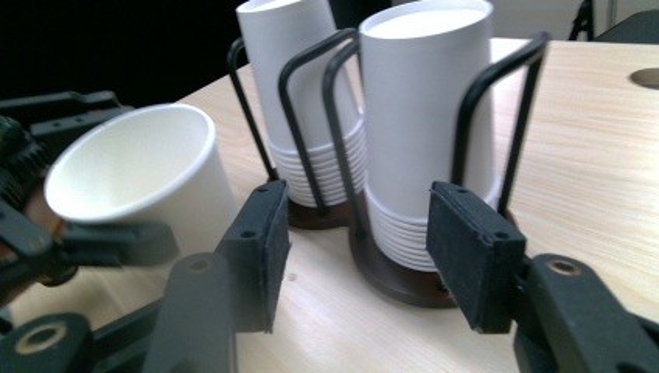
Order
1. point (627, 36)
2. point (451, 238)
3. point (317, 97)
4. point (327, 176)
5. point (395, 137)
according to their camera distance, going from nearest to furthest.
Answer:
1. point (451, 238)
2. point (395, 137)
3. point (317, 97)
4. point (327, 176)
5. point (627, 36)

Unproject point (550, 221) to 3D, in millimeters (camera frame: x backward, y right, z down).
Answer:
(-223, 147, 24)

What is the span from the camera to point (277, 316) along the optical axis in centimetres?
21.0

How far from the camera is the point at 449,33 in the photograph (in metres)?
0.123

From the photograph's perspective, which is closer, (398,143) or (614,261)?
(398,143)

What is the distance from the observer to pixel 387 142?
160 millimetres

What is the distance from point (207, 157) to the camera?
0.500 ft

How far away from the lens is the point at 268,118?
9.06 inches

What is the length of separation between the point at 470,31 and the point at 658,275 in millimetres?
175

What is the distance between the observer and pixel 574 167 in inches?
10.09

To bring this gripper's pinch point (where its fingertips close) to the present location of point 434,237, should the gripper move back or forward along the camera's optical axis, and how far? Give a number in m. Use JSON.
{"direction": "back", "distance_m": 0.018}

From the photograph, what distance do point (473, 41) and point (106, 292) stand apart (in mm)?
289

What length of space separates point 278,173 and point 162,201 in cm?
13.6

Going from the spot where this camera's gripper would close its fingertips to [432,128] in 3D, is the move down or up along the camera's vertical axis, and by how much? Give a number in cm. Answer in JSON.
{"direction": "up", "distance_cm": 3.1}

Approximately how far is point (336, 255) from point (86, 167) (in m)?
0.156

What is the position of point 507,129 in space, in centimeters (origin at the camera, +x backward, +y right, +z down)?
(-30.7, 16.3, -5.1)

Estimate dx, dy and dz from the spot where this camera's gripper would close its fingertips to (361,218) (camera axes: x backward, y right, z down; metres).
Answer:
(-0.110, 0.012, 0.015)

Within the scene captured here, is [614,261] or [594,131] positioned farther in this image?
[594,131]

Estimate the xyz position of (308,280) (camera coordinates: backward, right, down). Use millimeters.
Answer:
(-226, -14, 63)

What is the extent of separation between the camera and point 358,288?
0.701 feet

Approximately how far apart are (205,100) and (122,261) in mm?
415

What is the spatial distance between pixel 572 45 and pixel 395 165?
0.397 metres

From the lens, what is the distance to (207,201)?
0.155 m

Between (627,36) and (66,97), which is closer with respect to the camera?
(66,97)

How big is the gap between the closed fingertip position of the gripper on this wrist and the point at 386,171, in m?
0.063

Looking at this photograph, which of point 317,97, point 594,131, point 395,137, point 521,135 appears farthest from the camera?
point 594,131

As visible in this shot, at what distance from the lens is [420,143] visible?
15.0cm
